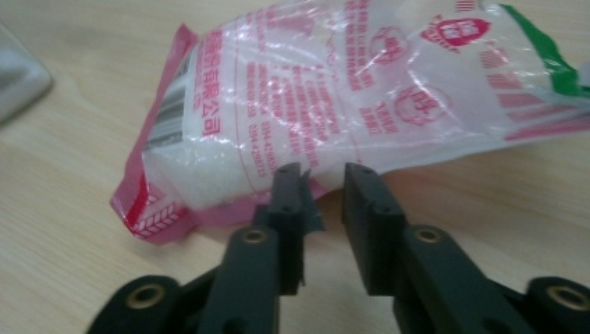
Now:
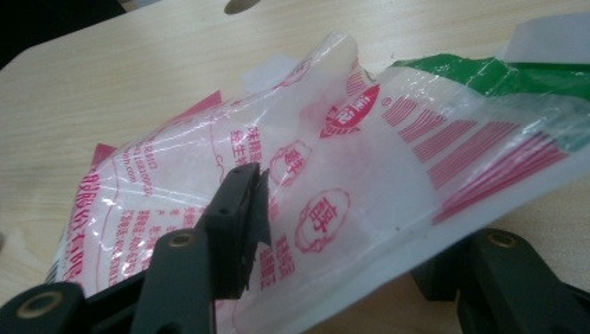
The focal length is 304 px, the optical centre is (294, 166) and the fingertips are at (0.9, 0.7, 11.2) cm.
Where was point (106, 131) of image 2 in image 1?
[165, 19]
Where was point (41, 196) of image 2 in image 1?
[94, 56]
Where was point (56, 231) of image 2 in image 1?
[114, 89]
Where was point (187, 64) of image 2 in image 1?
out of view
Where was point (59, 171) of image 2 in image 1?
[113, 40]
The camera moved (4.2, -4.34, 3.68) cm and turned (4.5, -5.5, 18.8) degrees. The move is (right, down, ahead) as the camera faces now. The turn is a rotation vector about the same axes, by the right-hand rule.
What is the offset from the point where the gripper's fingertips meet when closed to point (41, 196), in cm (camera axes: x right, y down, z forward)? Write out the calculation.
Match in image 1: (94, 56)
Lens distortion: small
Corrected for the turn = (94, 56) rotated by (-4.5, 5.5, -18.8) degrees = (117, 147)
Shift in x = 117 - 41 = 76 px
Pixels from centre = 117 - 294 = -177 px
Depth = (focal length * move right - pixels from centre * move ahead) / shift = (304 * 4.2 - (-177) * 3.68) / 76 = (1276.8 - (-651.36)) / 76 = 1928.16 / 76 = 25.4 cm
Right of the camera ~ -21.4 cm
Down from the camera ~ 2.5 cm
Offset = (right, down, depth) - fingertips = (-21.4, 2.5, 25.4) - (0.9, 0.7, 11.2) = (-22.3, 1.8, 14.2) cm
Is that point where the fingertips would close? no
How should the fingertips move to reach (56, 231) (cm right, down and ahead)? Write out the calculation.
Match in image 1: (114, 89)
Lens distortion: small
Corrected for the turn = (114, 89) rotated by (-4.5, 5.5, -18.8) degrees = (142, 170)
Shift in x = 142 - 56 = 86 px
Pixels from centre = 142 - 294 = -152 px
Depth = (focal length * move right - pixels from centre * move ahead) / shift = (304 * 4.2 - (-152) * 3.68) / 86 = (1276.8 - (-559.36)) / 86 = 1836.16 / 86 = 21.4 cm
Right of the camera ~ -17.0 cm
Down from the camera ~ 4.6 cm
Offset = (right, down, depth) - fingertips = (-17.0, 4.6, 21.4) - (0.9, 0.7, 11.2) = (-17.9, 3.9, 10.2) cm
Is that point where the fingertips would close? no
